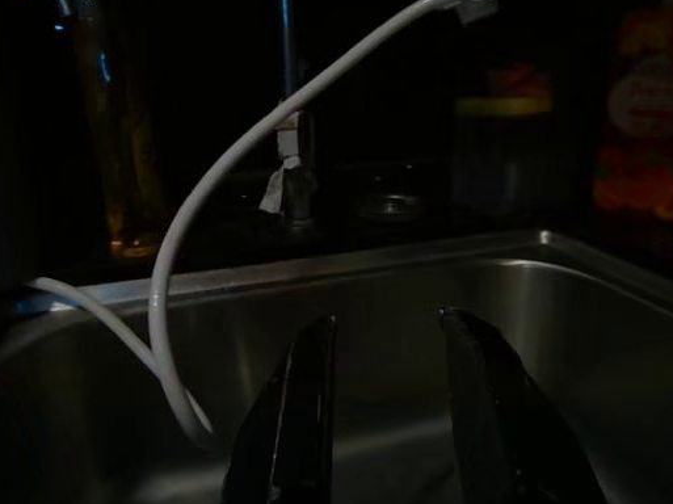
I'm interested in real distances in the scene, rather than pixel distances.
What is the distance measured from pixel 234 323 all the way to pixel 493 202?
0.996 ft

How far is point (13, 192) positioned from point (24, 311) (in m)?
0.098

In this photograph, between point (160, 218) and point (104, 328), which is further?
point (160, 218)

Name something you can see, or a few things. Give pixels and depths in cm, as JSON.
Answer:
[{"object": "white hose", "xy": [194, 198], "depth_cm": 35.5}]

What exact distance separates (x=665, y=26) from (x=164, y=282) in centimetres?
48.9

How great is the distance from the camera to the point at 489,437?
0.074 metres

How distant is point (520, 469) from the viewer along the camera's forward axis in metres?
0.065

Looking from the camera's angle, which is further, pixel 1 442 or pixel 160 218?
pixel 160 218

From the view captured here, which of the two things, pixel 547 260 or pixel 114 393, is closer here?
pixel 114 393

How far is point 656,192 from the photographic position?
51.1 centimetres

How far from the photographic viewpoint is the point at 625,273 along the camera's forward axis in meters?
0.461

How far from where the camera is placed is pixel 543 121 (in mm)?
546

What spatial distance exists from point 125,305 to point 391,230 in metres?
0.259

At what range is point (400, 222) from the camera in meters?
0.549

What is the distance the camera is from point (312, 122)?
49.9 cm

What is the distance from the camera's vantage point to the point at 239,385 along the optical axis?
49.5 centimetres

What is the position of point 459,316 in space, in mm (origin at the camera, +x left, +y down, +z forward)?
(-24, 13, 103)

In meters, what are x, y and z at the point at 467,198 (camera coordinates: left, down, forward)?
(-0.147, -0.060, 0.589)
